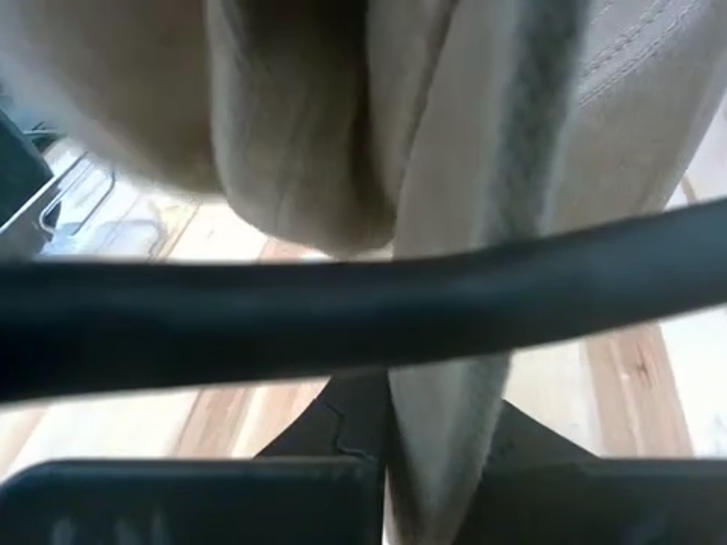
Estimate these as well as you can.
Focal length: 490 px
Tell me which of the spot at pixel (67,489) and the spot at pixel (635,420) is more distant from the lens.
Measured from the camera, the farther of the spot at pixel (67,489) and the spot at pixel (635,420) is the spot at pixel (635,420).
Tell me which of the spot at pixel (547,382) and the spot at pixel (150,209) is more distant from the lens.
Measured from the camera, the farther of the spot at pixel (547,382) and the spot at pixel (150,209) is the spot at pixel (150,209).
What's the distance between the spot at pixel (547,382) and the spot at pixel (635,420)?
The Euclidean distance from the spot at pixel (547,382) to the spot at pixel (635,420) measures 4.4 cm.
Say the depth of the spot at pixel (97,445).
From the viewpoint of this photo, the spot at pixel (97,445) is 27.5 cm away.
What's the camera depth reading for the spot at pixel (698,361)?
Judging by eye, the spot at pixel (698,361) is 25.8 cm from the camera.
In this photo, does the spot at pixel (627,370) lie less than 13 cm from the point the shot was taken from?
no
What is the direct line distance between the spot at pixel (150,209) and the spot at pixel (97,445)?
The direct distance between the spot at pixel (150,209) and the spot at pixel (97,445) works out to 22.3 cm.
